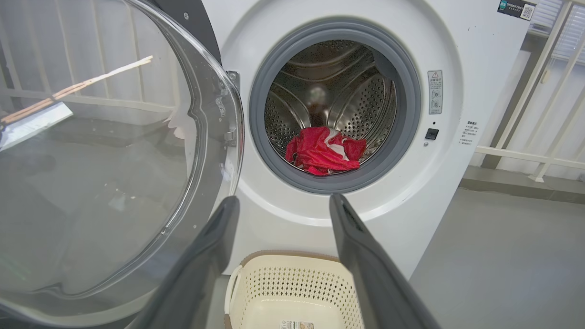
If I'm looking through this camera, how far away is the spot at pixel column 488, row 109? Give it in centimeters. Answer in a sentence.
The camera sees the spot at pixel column 488, row 109 at a depth of 39.7 centimeters.

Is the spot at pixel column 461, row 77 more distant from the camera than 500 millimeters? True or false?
false

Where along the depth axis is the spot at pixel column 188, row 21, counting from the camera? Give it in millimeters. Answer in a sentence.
Seen from the camera, the spot at pixel column 188, row 21 lies at a depth of 251 millimeters.

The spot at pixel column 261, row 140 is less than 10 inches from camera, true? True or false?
false

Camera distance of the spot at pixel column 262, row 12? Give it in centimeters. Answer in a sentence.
Seen from the camera, the spot at pixel column 262, row 12 lies at a depth of 34.3 centimeters.

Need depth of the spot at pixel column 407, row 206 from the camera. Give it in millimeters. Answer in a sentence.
Seen from the camera, the spot at pixel column 407, row 206 lies at a depth of 490 millimeters.

